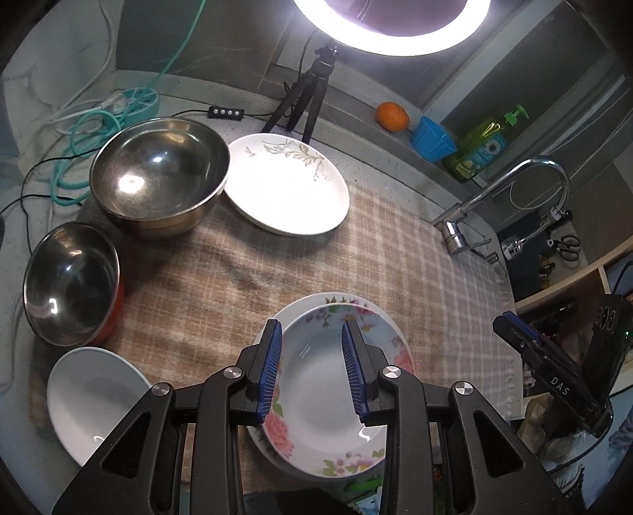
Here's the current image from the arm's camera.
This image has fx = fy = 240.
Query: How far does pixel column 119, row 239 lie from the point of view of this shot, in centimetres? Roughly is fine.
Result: 20
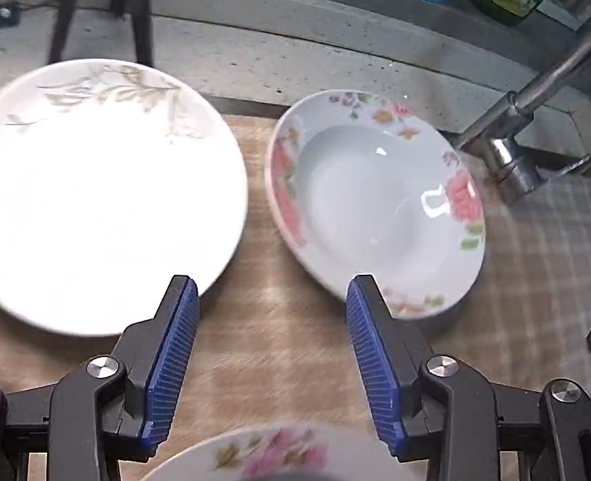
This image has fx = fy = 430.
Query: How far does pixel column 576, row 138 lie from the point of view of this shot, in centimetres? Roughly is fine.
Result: 57
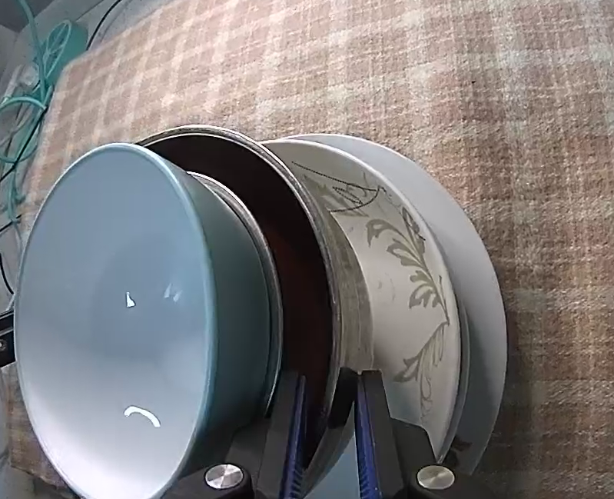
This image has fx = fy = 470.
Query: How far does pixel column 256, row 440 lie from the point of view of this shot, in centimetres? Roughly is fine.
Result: 9
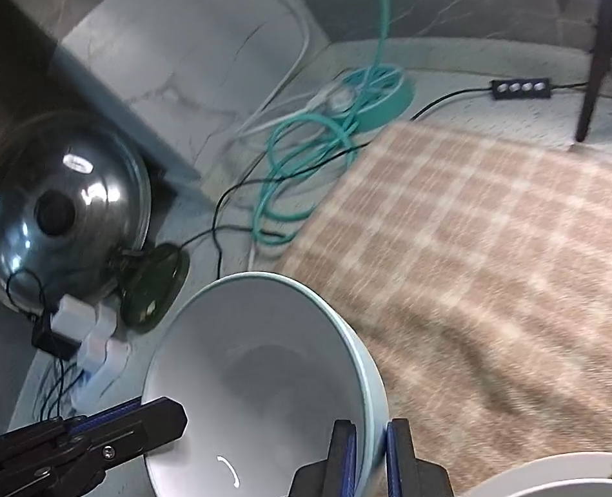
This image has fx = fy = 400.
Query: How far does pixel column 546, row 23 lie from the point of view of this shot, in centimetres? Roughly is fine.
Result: 32
